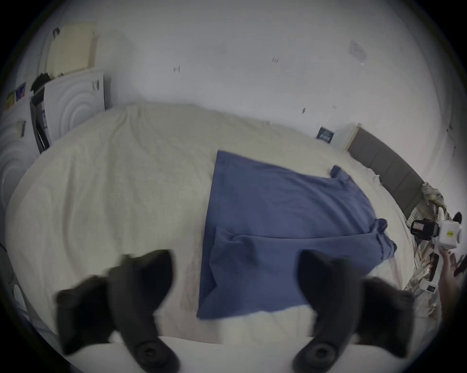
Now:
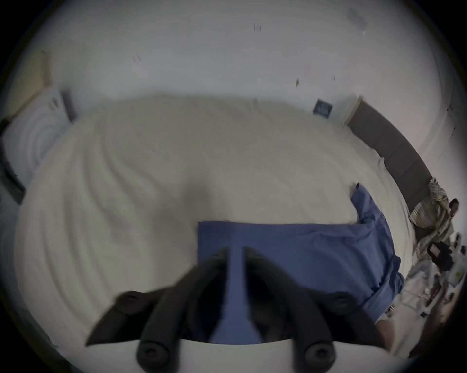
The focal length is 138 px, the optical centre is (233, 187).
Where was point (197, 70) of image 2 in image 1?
[225, 92]
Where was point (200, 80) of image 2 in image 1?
[226, 100]
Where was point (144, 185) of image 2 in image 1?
[187, 145]
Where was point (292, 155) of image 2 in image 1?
[293, 153]
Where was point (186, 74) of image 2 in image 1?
[216, 93]
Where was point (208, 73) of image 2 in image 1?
[233, 96]
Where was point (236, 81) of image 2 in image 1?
[255, 105]
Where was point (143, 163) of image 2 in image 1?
[186, 136]
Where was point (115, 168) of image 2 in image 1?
[163, 135]
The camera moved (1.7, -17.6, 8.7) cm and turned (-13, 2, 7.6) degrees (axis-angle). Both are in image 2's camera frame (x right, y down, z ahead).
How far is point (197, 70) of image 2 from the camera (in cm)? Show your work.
Same point in image 1: (225, 92)
Lens distortion: too large to triangulate
Estimated depth ≈ 55.9 cm
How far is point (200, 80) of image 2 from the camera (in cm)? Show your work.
Same point in image 1: (226, 100)
Lens distortion: too large to triangulate
Estimated depth ≈ 60.7 cm
